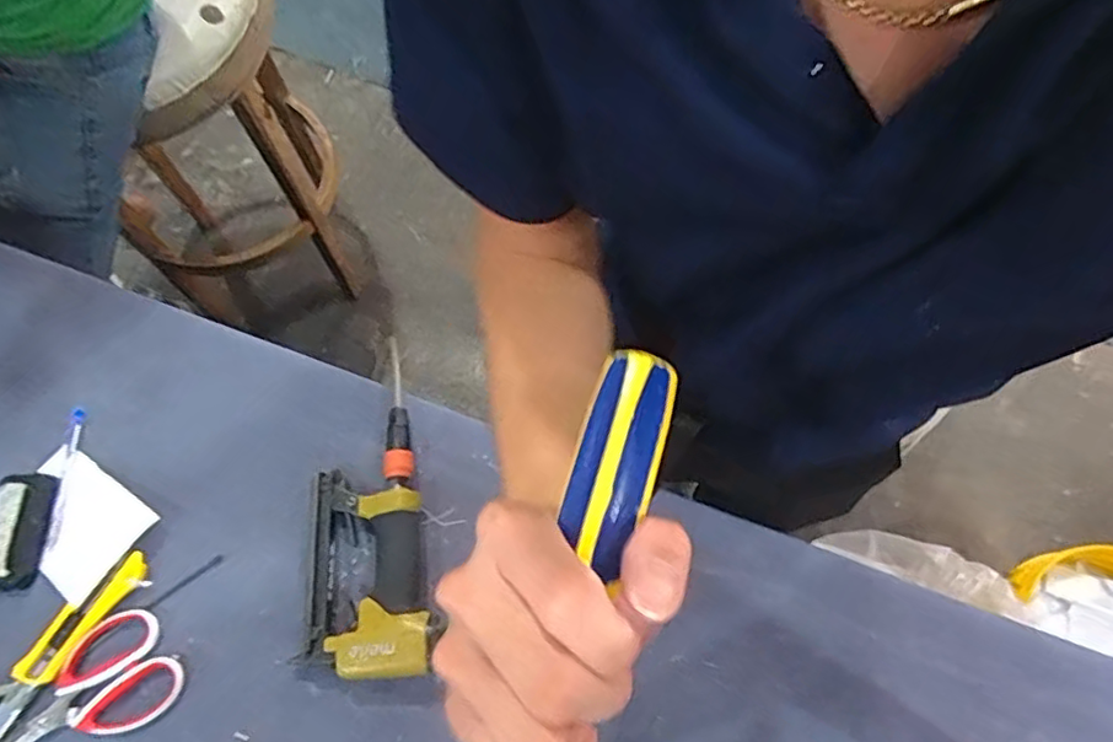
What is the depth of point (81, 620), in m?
0.63
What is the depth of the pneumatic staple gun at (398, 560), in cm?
66.3
